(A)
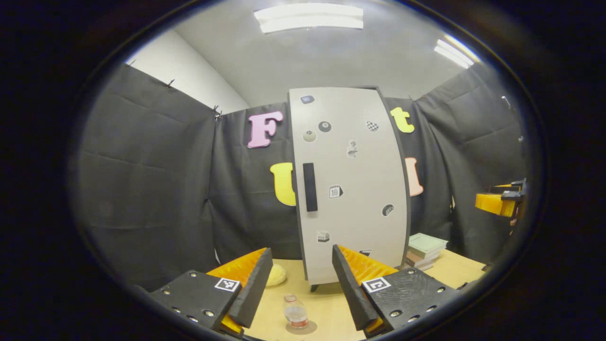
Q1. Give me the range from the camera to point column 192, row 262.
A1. Somewhere near 24.7 inches.

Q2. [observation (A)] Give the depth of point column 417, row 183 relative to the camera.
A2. Roughly 33.2 inches from the viewpoint.

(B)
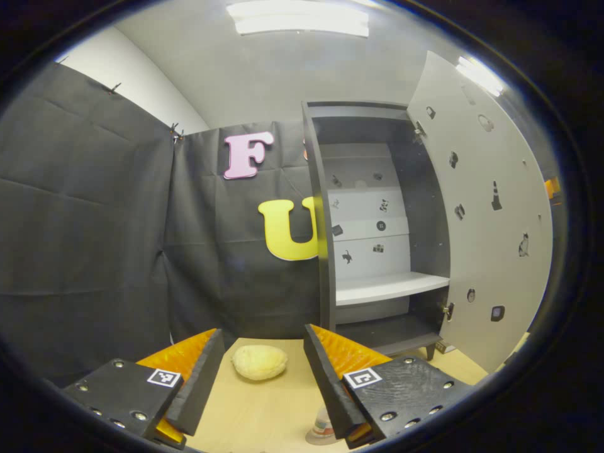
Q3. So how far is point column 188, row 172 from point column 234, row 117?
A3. approx 75.6 inches

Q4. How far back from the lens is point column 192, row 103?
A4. About 71.7 inches from the camera.

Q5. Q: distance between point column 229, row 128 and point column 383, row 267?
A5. Around 48.3 inches, point to point.

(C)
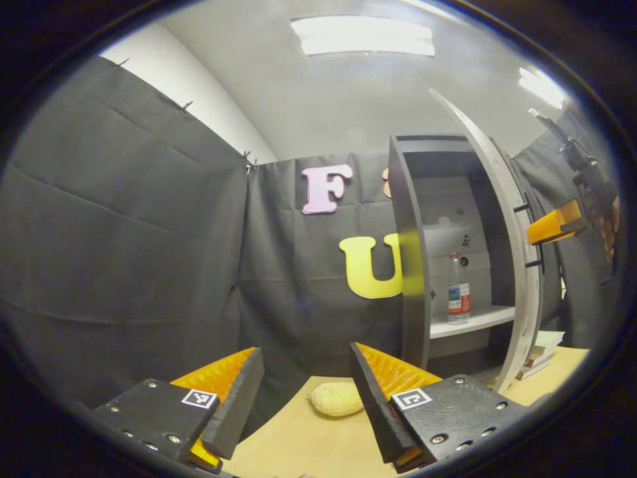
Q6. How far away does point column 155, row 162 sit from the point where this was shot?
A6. Around 23.4 inches.

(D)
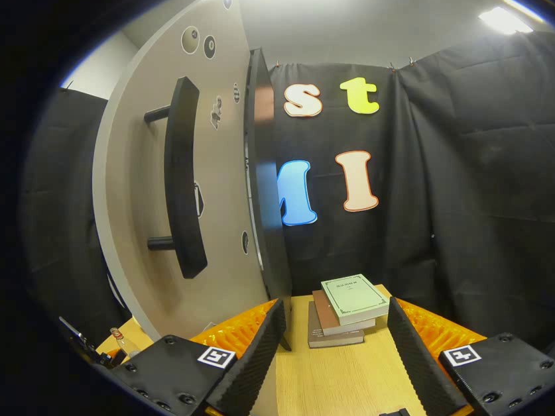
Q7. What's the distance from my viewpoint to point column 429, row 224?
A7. It's about 28.8 inches away.

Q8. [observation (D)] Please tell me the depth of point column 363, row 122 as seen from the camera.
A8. The depth is 33.3 inches.

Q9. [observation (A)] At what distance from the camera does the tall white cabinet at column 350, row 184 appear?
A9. The tall white cabinet at column 350, row 184 sits about 17.5 inches away.

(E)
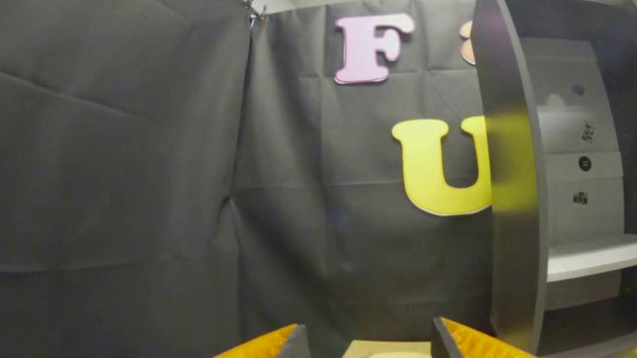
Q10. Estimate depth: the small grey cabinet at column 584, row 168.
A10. I'd say 21.9 inches.

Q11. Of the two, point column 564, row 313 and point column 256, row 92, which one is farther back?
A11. The more distant is point column 256, row 92.

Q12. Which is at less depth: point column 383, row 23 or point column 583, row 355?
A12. Looks like point column 583, row 355.

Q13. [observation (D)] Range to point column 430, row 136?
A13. That's 26.5 inches.

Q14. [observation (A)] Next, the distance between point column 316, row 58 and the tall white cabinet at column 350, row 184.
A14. I'd say 86.2 inches.

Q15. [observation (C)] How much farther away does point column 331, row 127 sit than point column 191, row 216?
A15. Roughly 57.8 inches.

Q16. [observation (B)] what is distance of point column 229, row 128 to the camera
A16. Approximately 42.7 inches.

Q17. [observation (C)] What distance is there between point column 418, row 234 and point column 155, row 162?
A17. Close to 36.9 inches.

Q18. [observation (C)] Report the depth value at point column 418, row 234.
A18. Point column 418, row 234 sits about 19.0 inches away.

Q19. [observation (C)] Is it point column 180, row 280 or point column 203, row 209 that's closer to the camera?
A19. The closer one is point column 180, row 280.

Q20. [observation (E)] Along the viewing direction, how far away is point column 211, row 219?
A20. The camera is 34.5 inches from point column 211, row 219.

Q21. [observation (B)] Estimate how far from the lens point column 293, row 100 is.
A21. Roughly 81.5 inches.

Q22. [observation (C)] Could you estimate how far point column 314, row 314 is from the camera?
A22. I'd estimate 35.1 inches.

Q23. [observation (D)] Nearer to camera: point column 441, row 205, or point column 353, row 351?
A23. The closer one is point column 353, row 351.

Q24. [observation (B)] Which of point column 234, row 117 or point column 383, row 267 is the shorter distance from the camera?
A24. Point column 383, row 267, I think.

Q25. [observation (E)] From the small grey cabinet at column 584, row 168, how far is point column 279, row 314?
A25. Around 40.6 inches.

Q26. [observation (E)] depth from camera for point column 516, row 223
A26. About 18.3 inches.

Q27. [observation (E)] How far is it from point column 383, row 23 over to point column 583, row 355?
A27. Around 50.0 inches, point to point.

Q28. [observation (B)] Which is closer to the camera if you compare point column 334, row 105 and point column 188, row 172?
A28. Closer: point column 334, row 105

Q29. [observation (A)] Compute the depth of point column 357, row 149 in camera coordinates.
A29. It's roughly 17.9 inches from the lens.

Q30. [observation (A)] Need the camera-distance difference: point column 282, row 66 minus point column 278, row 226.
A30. by 31.3 inches

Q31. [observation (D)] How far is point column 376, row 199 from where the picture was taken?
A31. 33.0 inches, roughly.

